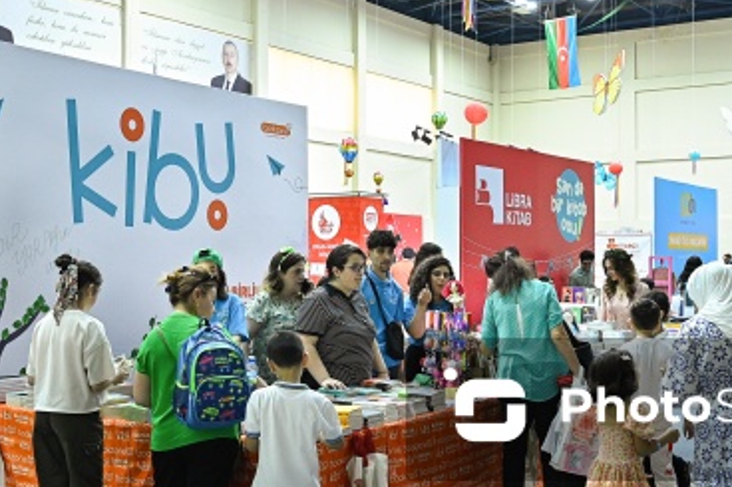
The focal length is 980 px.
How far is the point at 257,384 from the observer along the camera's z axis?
4168 millimetres

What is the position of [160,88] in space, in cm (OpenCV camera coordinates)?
(-133, -100, 634)

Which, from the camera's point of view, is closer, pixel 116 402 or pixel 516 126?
pixel 116 402

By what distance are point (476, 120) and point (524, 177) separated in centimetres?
805

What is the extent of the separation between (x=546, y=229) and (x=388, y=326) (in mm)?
4083

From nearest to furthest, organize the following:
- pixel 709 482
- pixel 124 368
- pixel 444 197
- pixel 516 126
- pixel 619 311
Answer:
pixel 709 482 < pixel 124 368 < pixel 619 311 < pixel 444 197 < pixel 516 126

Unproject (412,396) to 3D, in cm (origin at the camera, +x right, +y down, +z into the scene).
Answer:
(20, 66, 420)

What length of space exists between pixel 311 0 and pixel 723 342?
17107 mm

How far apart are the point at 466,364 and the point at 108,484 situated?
1.67 meters

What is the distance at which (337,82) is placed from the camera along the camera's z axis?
2002 cm

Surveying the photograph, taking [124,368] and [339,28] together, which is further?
[339,28]

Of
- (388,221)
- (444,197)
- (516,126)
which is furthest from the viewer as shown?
(516,126)

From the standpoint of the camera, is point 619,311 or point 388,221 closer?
point 619,311

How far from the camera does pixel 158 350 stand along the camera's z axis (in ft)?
11.4

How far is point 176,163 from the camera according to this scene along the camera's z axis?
645 cm

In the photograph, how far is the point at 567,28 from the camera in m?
11.8

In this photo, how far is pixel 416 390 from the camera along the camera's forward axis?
14.1ft

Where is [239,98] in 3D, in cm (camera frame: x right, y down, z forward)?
(-91, -105, 708)

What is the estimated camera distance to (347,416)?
3.71 m

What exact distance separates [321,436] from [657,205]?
10.0 m

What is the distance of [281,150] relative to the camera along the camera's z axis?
24.5 ft

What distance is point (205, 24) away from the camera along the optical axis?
16734 millimetres

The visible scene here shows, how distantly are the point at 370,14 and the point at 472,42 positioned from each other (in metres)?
4.60
